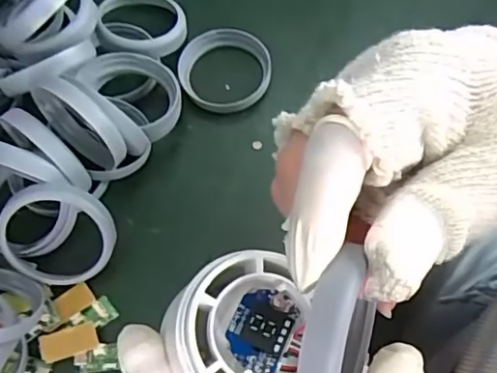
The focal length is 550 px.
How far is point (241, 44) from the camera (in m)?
0.351
